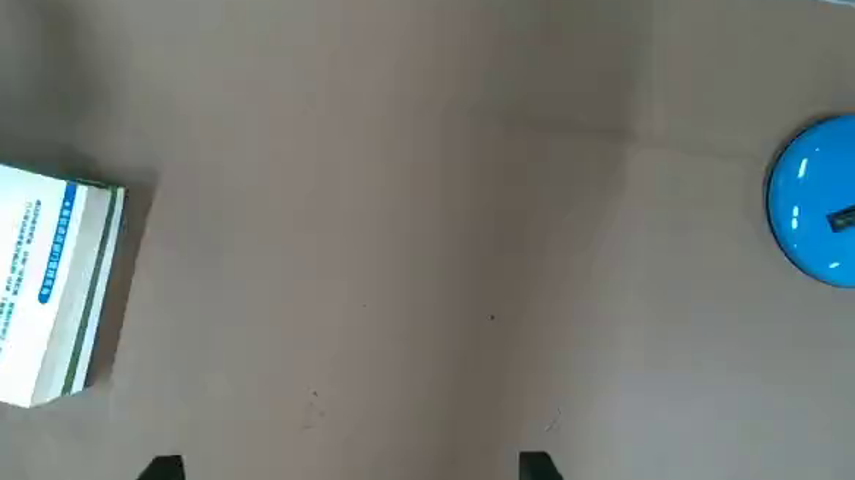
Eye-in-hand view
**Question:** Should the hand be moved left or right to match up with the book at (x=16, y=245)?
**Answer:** left

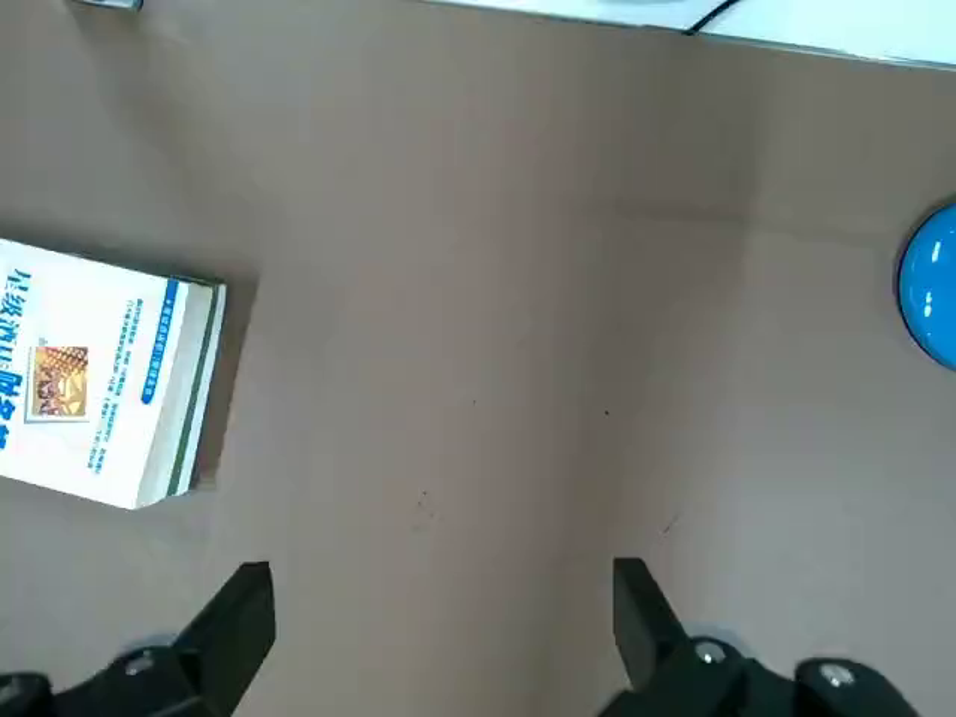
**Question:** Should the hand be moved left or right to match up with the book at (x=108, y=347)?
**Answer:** left

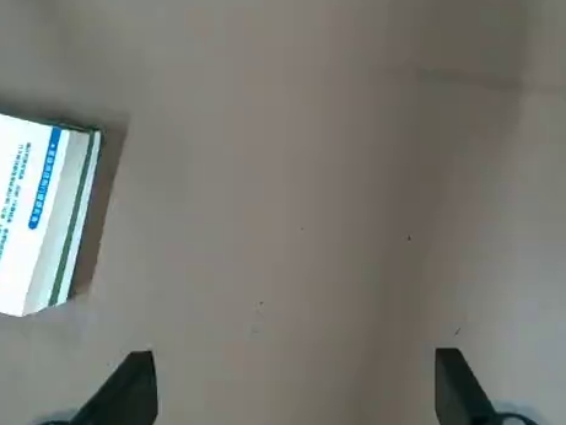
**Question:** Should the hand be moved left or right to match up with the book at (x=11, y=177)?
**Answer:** left

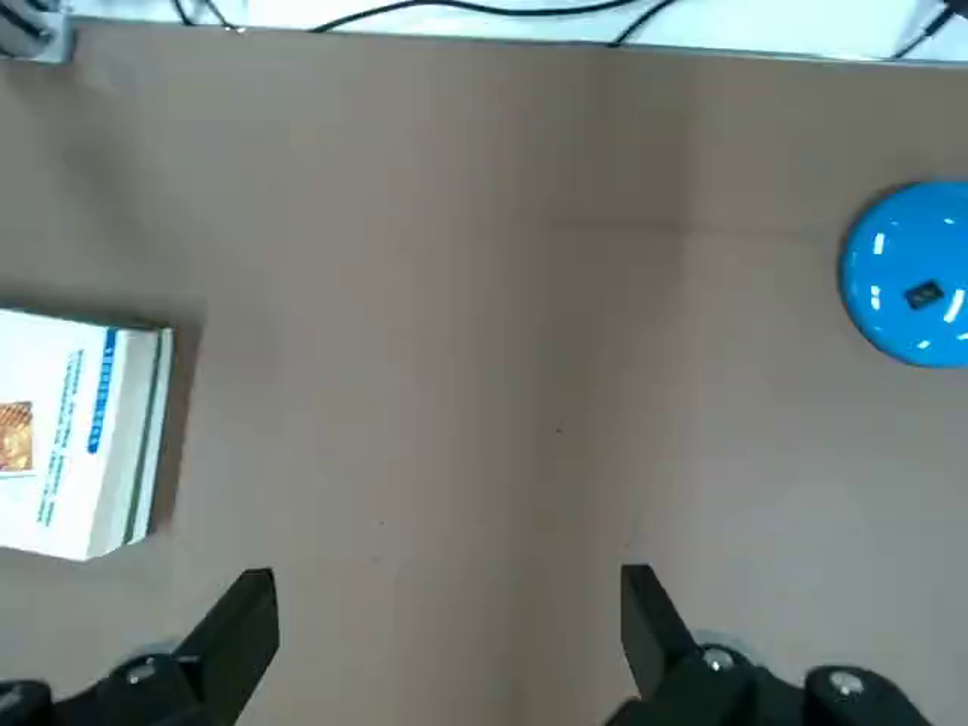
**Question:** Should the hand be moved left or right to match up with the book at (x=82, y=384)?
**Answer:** left

